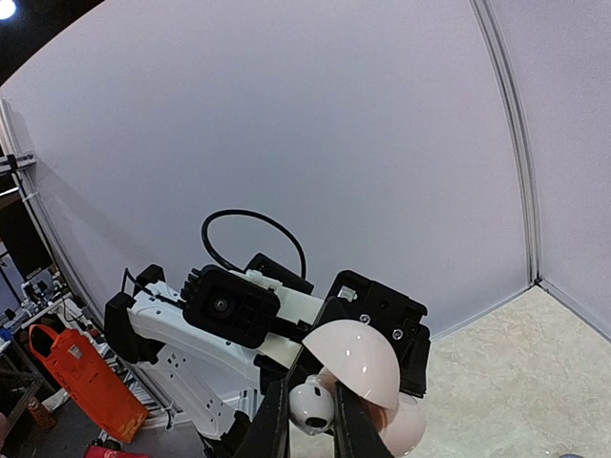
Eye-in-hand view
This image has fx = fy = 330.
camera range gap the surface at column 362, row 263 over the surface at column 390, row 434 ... 56.7 centimeters
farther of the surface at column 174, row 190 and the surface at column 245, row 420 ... The surface at column 174, row 190
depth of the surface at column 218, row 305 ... 17.1 centimeters
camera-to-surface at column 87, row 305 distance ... 60.9 centimeters
